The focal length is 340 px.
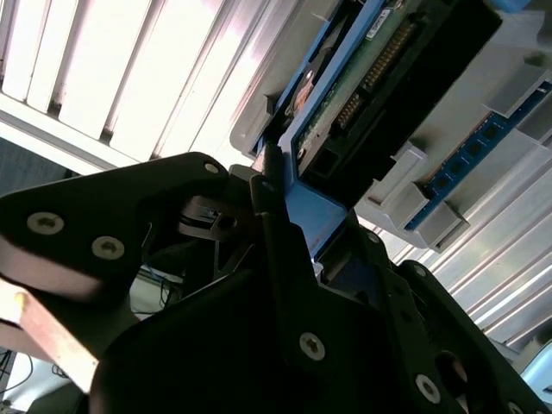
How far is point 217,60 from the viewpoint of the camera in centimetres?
23.6

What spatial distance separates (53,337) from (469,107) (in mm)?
277

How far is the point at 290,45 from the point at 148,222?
0.18 meters

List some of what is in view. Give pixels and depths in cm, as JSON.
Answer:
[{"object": "exposed connector pins", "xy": [384, 65], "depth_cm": 9.8}]

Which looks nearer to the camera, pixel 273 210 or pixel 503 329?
pixel 273 210

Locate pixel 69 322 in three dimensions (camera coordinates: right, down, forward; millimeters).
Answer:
(-37, 21, 61)

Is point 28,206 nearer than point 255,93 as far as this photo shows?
Yes

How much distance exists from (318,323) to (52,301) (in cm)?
5.1

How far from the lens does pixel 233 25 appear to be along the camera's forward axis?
0.738 ft

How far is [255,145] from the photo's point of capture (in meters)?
0.22

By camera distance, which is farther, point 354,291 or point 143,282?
point 143,282

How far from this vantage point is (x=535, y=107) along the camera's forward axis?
0.25 meters

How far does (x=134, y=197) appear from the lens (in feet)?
0.27

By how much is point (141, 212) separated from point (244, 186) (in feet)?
0.12

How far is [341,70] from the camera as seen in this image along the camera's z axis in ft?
0.43

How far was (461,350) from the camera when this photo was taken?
3.59 inches

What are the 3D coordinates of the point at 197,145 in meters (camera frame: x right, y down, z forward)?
(-0.061, -0.047, 0.268)

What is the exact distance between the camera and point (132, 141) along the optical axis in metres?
0.27
